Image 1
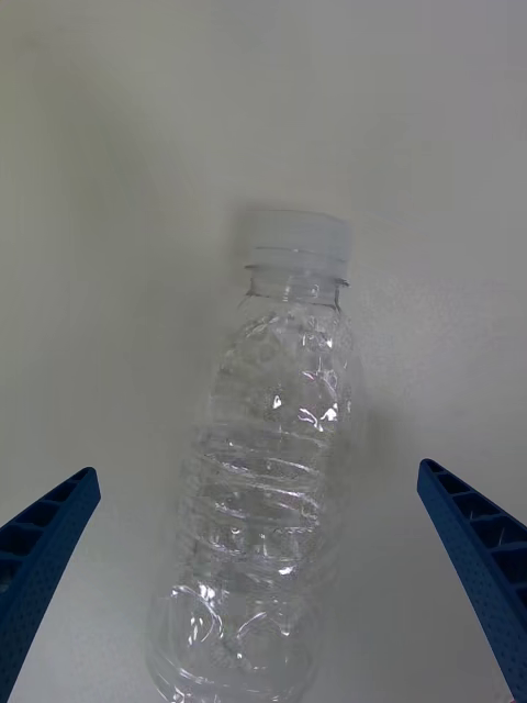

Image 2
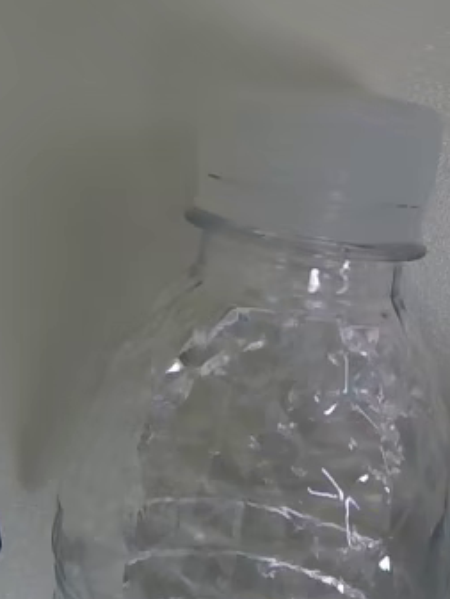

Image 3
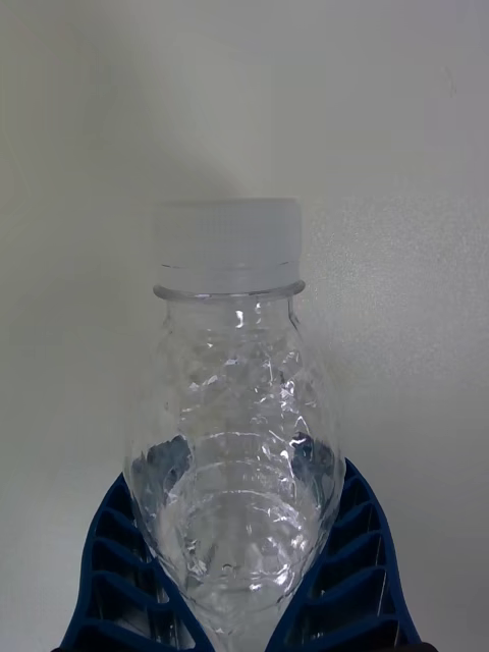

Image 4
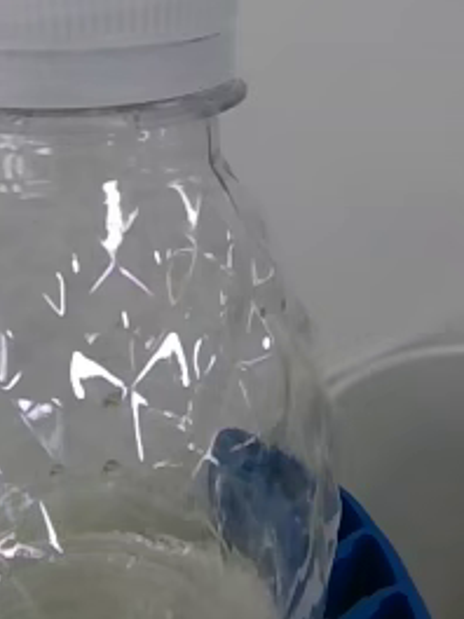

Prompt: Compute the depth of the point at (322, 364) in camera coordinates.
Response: 44.9 cm

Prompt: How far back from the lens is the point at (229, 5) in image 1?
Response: 16.1 cm

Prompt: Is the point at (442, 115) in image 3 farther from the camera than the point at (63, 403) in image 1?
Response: no

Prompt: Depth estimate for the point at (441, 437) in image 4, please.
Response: 48.7 cm

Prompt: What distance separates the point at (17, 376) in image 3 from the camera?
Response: 15.4 cm

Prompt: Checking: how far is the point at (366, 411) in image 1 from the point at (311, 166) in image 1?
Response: 9.8 cm

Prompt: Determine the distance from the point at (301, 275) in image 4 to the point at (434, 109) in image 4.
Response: 9.2 cm

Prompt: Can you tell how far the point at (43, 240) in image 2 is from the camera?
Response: 13.5 cm

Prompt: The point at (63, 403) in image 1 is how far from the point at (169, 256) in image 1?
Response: 7.6 cm

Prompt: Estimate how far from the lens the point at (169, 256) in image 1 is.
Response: 17.2 cm

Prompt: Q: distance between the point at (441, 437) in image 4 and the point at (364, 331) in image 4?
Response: 7.4 cm

